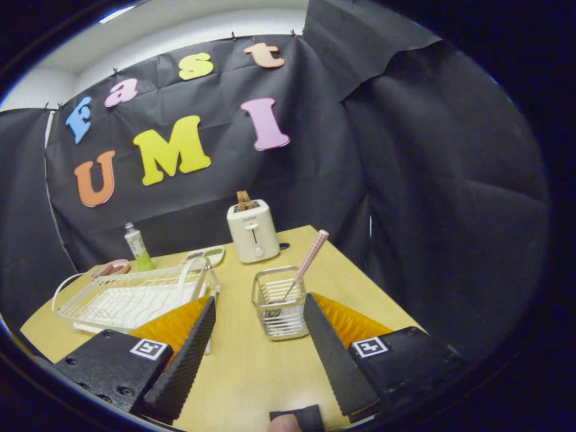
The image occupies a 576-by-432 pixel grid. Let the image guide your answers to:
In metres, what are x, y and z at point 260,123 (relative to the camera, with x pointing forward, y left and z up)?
(0.801, 0.111, 0.487)

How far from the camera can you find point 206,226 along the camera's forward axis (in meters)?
0.824

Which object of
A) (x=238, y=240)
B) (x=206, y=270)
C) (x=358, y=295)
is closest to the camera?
(x=358, y=295)

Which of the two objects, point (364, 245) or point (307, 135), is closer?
point (307, 135)

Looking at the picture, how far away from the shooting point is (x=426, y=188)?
0.535 m

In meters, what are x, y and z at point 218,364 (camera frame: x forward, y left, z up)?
(0.197, 0.093, -0.254)

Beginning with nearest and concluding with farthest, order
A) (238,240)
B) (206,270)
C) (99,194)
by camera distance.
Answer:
(206,270) → (238,240) → (99,194)

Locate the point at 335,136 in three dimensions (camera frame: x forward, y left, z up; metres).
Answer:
(0.869, -0.243, 0.438)

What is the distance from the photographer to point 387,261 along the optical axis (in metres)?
0.856

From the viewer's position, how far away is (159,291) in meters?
0.415

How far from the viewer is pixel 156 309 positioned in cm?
33.3

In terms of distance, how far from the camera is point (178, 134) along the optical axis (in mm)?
727

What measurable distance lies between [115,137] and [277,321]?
1.122 m

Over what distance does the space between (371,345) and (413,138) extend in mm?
694

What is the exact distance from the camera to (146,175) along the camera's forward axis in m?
0.717

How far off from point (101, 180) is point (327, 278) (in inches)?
43.45

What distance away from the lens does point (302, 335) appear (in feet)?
0.807

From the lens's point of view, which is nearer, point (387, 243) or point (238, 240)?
point (238, 240)

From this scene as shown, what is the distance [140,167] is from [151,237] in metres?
0.392

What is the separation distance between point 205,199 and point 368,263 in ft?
3.088

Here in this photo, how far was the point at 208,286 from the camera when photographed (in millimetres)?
427

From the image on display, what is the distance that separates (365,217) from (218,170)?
2.492 ft

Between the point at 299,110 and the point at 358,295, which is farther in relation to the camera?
the point at 299,110
